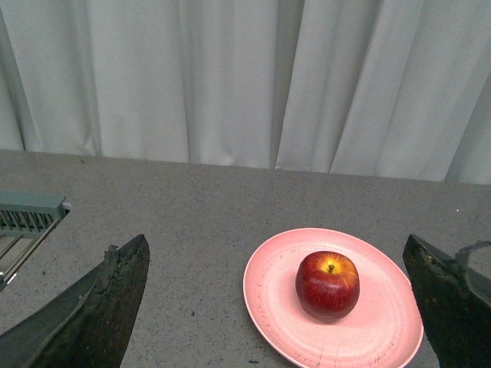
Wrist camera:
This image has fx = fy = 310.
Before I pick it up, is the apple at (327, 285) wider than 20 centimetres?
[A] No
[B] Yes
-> [A]
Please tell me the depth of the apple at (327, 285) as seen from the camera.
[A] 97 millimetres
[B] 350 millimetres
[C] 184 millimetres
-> [B]
